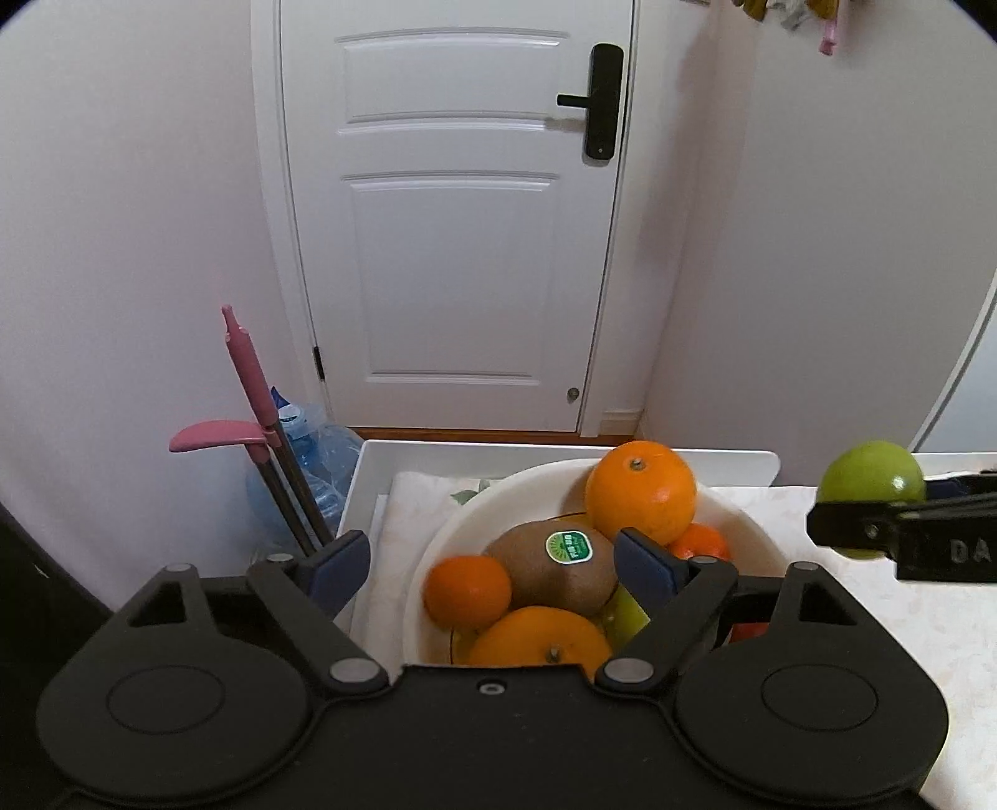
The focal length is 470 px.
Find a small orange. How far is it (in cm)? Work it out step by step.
Position in the image: (465, 592)
Endpoints: (423, 592), (511, 592)
Size in the image = 511 - 423 = 88 px
True size ~ 3.6 cm
Depth = focal length * true size / size in the image = 470 * 3.6 / 88 = 19.2 cm
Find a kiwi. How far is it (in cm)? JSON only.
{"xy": [562, 569], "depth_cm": 19.8}
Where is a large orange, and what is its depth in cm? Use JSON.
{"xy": [642, 485], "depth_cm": 20.8}
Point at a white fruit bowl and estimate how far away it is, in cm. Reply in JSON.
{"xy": [548, 490], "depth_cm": 25.1}
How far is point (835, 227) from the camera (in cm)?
46.6
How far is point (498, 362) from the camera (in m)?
1.24
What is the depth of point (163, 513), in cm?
62.5
